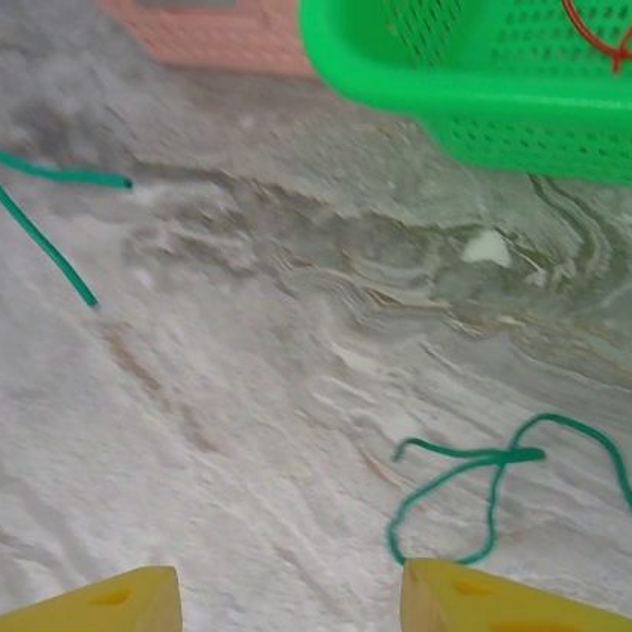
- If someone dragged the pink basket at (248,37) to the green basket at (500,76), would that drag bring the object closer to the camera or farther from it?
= closer
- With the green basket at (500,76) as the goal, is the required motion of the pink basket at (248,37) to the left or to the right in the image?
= right
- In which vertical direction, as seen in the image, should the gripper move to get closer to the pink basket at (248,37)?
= up
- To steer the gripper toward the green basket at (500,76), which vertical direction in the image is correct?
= up
